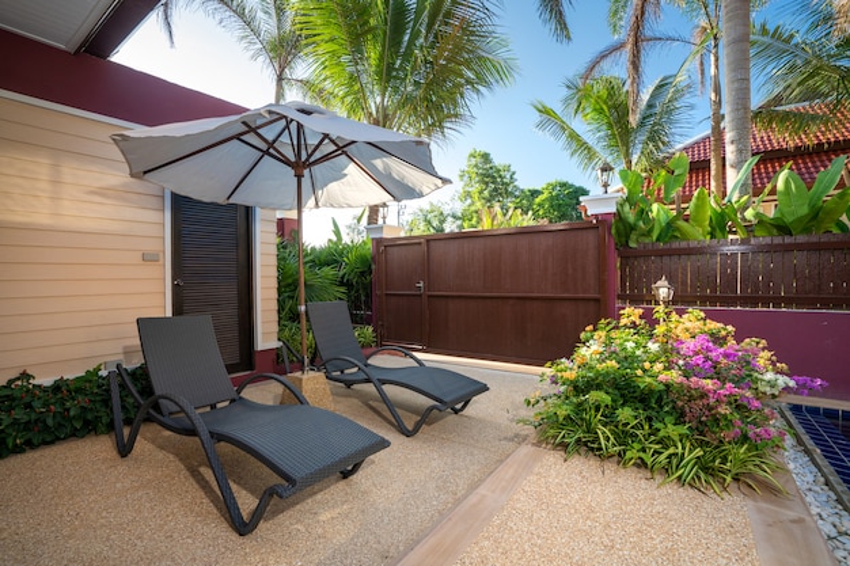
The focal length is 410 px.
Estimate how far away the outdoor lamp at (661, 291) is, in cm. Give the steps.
Endpoints: (655, 281), (670, 303)
True size: about 29.8 cm
Size in pixels = sqrt((670 - 655)^2 + (303 - 281)^2) = 27 px
Distance = focal length * true size / size in pixels = 410 * 29.8 / 27 = 452.5 cm
